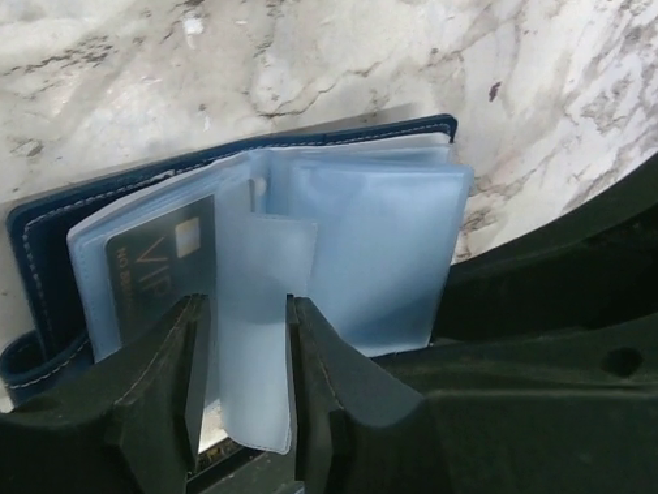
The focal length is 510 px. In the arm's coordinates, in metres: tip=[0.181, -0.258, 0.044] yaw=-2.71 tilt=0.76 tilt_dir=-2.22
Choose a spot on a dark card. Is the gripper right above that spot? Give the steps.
Dark card: at (163, 260)
Spot straight below the gripper: (213, 282)
Error right in the image ≈ -0.017 m
Error up in the image ≈ 0.016 m
Image right, in the arm's axes = (cos(yaw), sin(yaw)) = (cos(-2.71), sin(-2.71)) = (-0.908, -0.418)
Image up, in the arm's axes = (-sin(yaw), cos(yaw)) = (0.418, -0.908)
Move = error right · image right + error up · image up = -0.017 · (-0.908, -0.418) + 0.016 · (0.418, -0.908) = (0.022, -0.007) m
Target = tip + move = (0.181, -0.258) + (0.022, -0.007) = (0.203, -0.265) m
Distance to move = √(0.022² + (-0.007)²) = 0.023 m
Lined up (within 0.02 m)? 0.023 ≥ 0.02, so no
